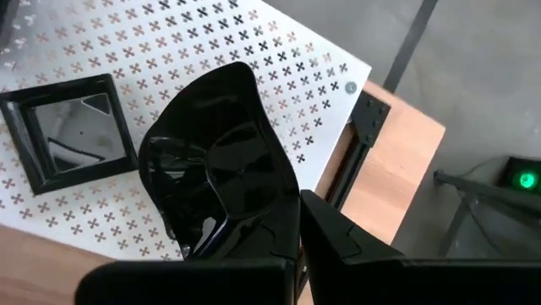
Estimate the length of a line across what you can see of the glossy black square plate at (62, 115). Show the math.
Real size ≈ 6.2 cm
Edges: (56, 84), (81, 182)
Apparent size = √((81 - 56)² + (182 - 84)²) = 101 px
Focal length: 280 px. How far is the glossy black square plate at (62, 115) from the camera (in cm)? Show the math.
Depth = focal length × real size / apparent size = 280 × 6.2 / 101 = 17.2 cm
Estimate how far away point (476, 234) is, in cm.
124.7
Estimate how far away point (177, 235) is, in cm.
15.0
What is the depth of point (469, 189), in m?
1.169
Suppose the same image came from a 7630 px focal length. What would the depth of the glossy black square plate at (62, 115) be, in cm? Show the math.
Depth = focal length × real size / apparent size = 7630 × 6.2 / 101 = 468.4 cm
